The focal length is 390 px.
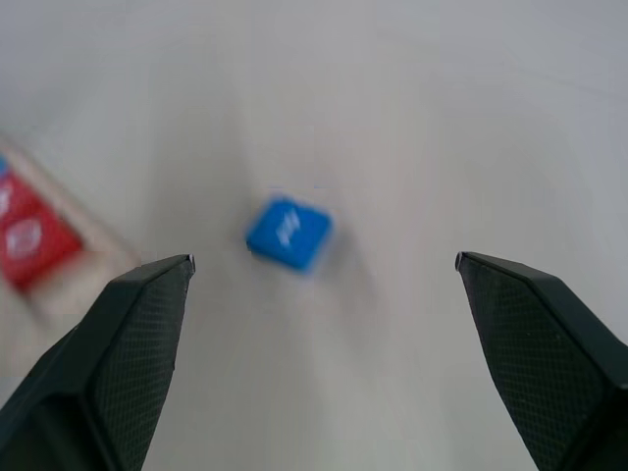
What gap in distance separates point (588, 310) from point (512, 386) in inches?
0.86

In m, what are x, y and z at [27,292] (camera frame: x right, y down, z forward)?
(-0.125, 0.026, 0.170)

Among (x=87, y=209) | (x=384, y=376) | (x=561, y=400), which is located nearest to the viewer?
(x=561, y=400)

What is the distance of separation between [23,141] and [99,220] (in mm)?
91

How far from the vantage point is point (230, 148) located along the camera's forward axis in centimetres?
22.3

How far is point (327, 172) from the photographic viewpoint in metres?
0.209

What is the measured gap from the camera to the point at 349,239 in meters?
0.183

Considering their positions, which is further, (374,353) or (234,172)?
(234,172)

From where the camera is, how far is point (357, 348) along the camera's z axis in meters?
0.152

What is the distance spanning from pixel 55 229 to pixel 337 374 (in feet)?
0.499

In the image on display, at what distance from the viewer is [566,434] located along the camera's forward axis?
62mm

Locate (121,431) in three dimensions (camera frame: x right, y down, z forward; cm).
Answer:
(-3.0, 3.2, 6.2)

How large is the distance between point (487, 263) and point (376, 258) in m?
0.089

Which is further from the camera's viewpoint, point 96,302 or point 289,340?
point 289,340

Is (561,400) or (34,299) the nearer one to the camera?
(561,400)

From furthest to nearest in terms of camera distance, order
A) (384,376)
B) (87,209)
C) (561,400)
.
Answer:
(87,209)
(384,376)
(561,400)

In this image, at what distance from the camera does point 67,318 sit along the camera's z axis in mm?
163

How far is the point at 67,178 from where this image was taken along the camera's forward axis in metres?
0.212

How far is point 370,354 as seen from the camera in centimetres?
15.0

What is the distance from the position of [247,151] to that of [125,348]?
171 mm

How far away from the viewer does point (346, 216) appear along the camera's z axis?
191 mm

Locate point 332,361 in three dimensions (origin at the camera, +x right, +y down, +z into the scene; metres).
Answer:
(0.009, 0.049, 0.150)
